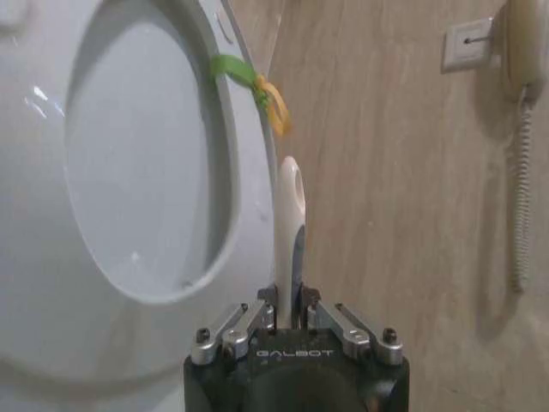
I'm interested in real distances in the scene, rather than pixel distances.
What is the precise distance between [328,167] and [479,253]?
0.387 meters

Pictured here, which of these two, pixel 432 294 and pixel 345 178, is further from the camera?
pixel 345 178

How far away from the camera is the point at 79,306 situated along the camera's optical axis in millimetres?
235

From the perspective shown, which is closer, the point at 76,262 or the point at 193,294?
the point at 76,262

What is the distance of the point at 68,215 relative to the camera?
0.212 m

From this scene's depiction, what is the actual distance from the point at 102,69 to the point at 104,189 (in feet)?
0.334

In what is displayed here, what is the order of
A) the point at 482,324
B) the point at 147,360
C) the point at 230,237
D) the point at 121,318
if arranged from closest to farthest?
1. the point at 121,318
2. the point at 147,360
3. the point at 230,237
4. the point at 482,324

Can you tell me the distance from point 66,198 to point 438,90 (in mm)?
749

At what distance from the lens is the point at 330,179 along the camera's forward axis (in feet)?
2.556

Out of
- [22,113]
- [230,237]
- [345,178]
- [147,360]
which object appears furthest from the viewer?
[345,178]

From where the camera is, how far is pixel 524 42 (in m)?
0.549

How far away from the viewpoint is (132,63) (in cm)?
34.6

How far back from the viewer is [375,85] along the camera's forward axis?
774 mm

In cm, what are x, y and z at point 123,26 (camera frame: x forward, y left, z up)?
(34.2, 18.8, 16.7)

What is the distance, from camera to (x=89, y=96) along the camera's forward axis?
306 mm

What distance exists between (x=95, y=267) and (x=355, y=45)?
2.743 ft

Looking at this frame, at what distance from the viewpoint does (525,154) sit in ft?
1.782

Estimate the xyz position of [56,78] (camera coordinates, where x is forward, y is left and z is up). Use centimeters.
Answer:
(20.9, 16.5, 7.3)

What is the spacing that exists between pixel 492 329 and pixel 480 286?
0.059 m

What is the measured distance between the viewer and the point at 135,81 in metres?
0.348

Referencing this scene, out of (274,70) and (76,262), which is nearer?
(76,262)

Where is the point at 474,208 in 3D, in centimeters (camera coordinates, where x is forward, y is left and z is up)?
(56.9, -40.6, 0.0)

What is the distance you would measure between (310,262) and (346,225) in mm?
120
